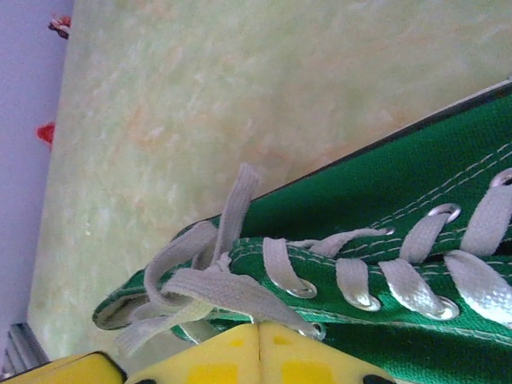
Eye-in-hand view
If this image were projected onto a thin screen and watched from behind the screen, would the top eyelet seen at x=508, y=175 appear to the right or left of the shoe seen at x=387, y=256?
left
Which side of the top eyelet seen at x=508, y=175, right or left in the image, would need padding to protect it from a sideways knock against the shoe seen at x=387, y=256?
left
